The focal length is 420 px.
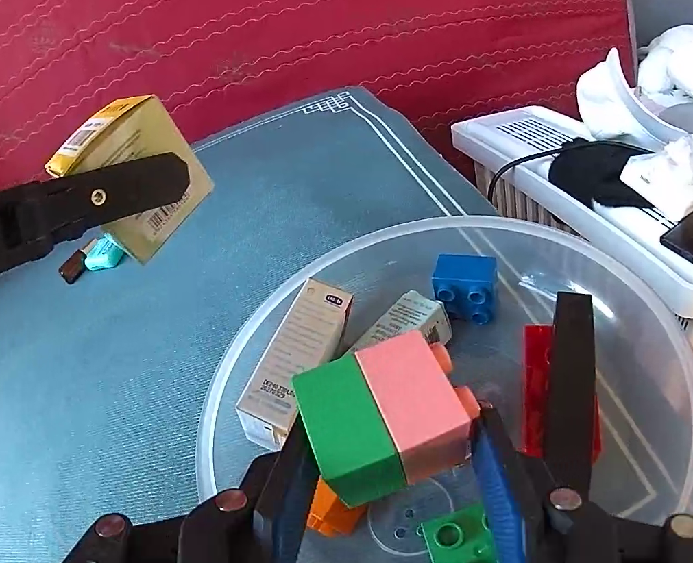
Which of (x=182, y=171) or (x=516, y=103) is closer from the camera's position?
(x=182, y=171)

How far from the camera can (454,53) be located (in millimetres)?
714

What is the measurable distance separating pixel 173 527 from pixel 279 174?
0.404 m

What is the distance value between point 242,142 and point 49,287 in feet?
1.060

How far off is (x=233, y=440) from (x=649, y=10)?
58.15 inches

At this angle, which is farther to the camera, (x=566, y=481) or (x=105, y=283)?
(x=105, y=283)

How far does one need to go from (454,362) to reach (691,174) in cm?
40.7

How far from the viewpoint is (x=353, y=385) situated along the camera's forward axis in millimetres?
104

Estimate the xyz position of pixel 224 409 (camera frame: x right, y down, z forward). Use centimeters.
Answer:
(-6.0, 6.1, 19.2)

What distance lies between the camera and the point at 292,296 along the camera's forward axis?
235 millimetres

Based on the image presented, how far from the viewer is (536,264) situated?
0.718ft

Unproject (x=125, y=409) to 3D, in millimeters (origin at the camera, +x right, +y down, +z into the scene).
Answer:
(-153, 83, 250)

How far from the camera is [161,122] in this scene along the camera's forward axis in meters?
0.136

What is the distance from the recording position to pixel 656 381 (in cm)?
14.9

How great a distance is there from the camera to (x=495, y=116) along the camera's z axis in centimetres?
70.6

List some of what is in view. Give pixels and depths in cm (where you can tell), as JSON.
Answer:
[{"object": "green brick", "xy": [463, 560], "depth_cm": 10.6}, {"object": "green-and-pink brick block", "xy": [390, 418], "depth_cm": 9.5}, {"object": "blue brick", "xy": [466, 285], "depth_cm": 20.6}, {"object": "clear plastic bowl", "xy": [644, 296]}, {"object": "white heater", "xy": [602, 227], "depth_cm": 40.6}, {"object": "orange brick", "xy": [333, 512], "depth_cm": 14.3}]

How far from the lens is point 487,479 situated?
0.280ft

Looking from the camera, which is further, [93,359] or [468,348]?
[93,359]
